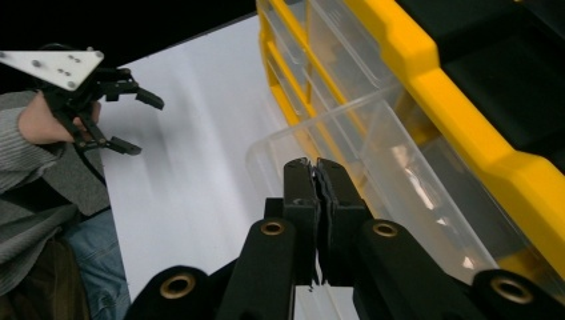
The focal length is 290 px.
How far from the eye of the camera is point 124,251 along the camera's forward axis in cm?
42.4

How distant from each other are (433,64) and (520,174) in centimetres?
6.3

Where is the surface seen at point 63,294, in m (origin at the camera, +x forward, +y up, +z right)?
(0.453, -0.212, -0.345)

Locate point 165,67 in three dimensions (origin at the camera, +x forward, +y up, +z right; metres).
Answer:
(0.574, 0.184, -0.232)

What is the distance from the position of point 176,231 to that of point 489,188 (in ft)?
1.33

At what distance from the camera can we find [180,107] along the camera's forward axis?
529mm

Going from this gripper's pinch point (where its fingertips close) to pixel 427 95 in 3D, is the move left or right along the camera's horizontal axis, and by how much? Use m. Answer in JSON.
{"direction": "right", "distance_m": 0.060}

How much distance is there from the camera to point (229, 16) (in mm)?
1252

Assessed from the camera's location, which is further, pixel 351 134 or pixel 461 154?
pixel 351 134

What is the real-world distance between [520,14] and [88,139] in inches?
17.62

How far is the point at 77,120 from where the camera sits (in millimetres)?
388

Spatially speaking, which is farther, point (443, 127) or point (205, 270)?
point (205, 270)

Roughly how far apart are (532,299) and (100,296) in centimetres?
60.2

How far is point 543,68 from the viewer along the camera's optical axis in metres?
0.13

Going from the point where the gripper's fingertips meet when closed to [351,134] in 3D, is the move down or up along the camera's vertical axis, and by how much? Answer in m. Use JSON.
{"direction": "up", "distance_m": 0.023}

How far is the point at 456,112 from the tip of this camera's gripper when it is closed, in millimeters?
78

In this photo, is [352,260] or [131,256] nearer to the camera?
[352,260]

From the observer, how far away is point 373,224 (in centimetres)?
7.1

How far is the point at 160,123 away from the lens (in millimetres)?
518

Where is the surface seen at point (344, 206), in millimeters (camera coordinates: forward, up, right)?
(76, -12, 16)

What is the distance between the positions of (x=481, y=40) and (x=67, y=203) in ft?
2.59

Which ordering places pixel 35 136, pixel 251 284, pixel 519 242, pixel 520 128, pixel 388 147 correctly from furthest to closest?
pixel 35 136 → pixel 519 242 → pixel 388 147 → pixel 520 128 → pixel 251 284

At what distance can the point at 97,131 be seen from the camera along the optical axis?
1.245 feet

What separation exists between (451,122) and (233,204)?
1.171 feet

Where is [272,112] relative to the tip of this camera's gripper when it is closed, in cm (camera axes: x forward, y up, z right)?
(39.5, 8.9, -2.6)

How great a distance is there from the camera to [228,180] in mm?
461

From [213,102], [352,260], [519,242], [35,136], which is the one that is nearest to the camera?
[352,260]
